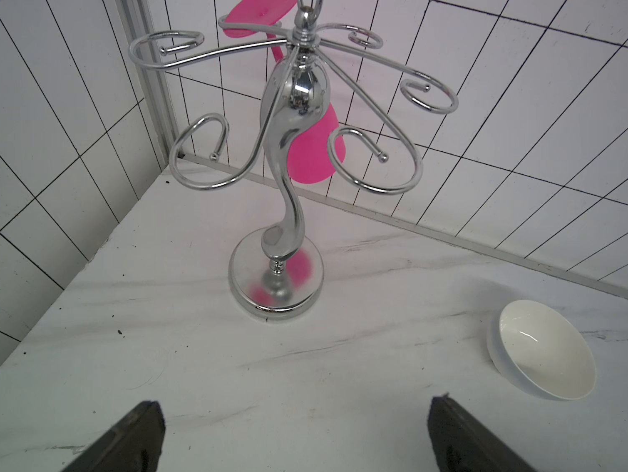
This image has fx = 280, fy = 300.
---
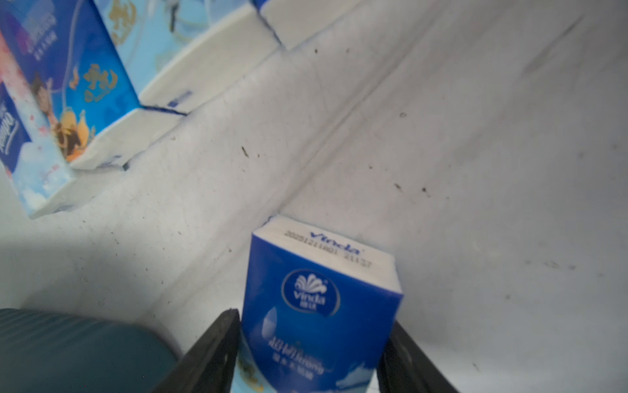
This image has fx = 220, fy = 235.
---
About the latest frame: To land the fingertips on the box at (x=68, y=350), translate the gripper 12.9 centimetres to the left, 3.4 centimetres down and 0.8 centimetres forward.
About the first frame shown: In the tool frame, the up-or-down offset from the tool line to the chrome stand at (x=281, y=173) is 2.7 centimetres up.
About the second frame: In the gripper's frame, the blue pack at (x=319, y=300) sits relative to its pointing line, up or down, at 2.8 centimetres up.
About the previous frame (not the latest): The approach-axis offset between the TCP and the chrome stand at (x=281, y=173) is 21.9 centimetres.
